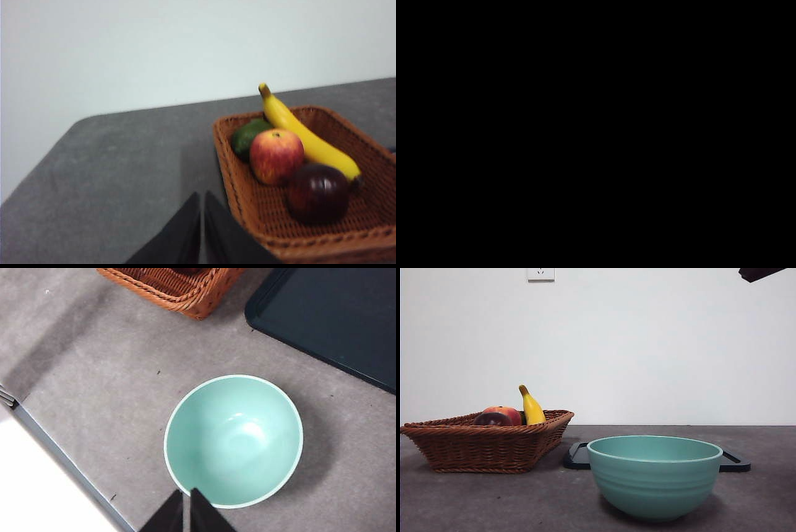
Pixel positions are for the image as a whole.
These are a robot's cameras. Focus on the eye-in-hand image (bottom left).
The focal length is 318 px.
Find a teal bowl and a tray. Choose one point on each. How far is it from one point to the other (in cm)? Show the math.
Teal bowl: pixel (233, 440), depth: about 31.6 cm
Tray: pixel (348, 317), depth: about 32.7 cm
Offset in the image plane: about 17.1 cm
Depth offset = 32.7 - 31.6 = 1.1 cm
Straight-line distance = sqrt(offset in the image plane^2 + depth offset^2) = sqrt(17.1^2 + 1.1^2) = 17.1 cm
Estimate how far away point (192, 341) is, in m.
0.39
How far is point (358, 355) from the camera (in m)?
0.31
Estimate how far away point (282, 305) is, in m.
0.36
